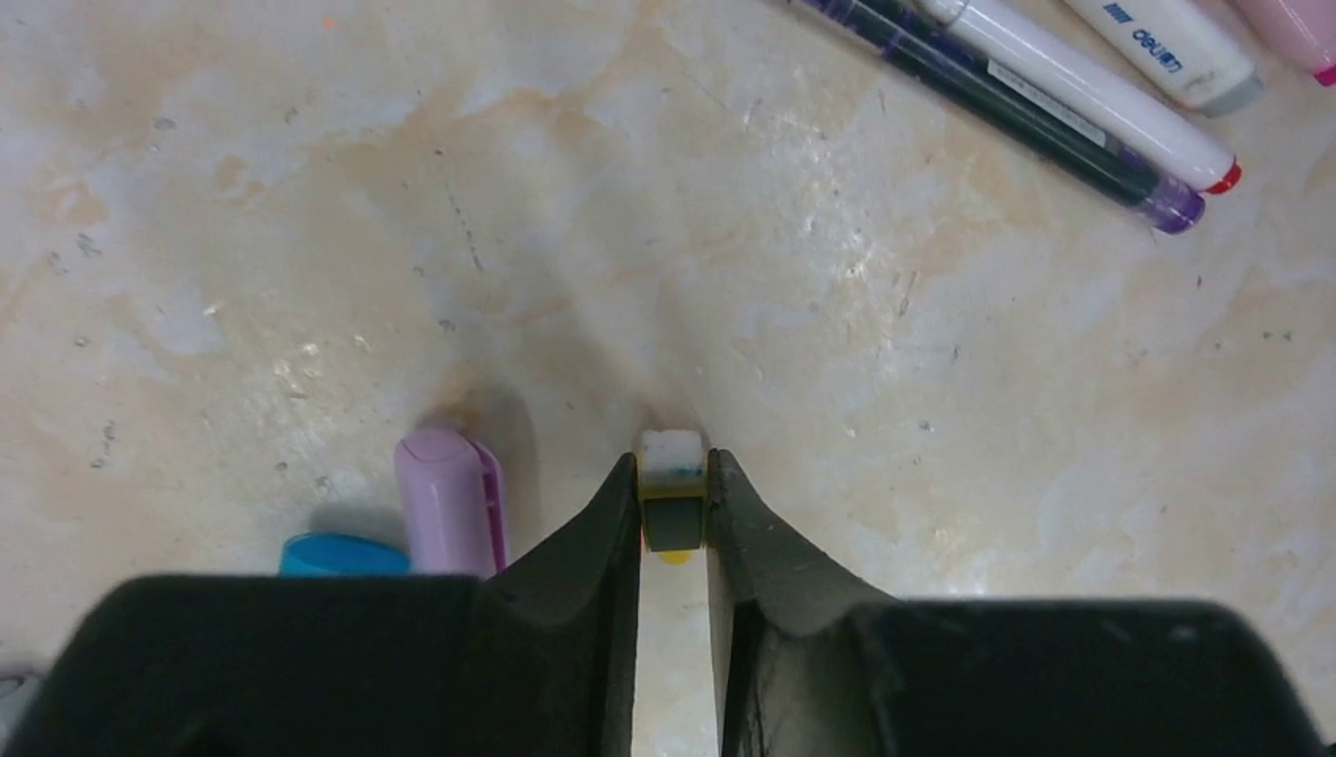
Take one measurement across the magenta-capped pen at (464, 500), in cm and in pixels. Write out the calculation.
True size ≈ 1.9 cm
Opposite edges: (402, 506), (502, 498)
Size in the image = √((502 - 402)² + (506 - 498)²) = 100 px
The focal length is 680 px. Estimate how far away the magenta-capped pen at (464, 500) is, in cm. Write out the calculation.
Depth = focal length · true size / size in the image = 680 · 1.9 / 100 = 12.9 cm
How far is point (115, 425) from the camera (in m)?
0.14
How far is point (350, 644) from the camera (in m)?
0.03
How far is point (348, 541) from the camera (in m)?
0.15
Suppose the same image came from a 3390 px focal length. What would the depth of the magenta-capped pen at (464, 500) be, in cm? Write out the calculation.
Depth = focal length · true size / size in the image = 3390 · 1.9 / 100 = 64.4 cm
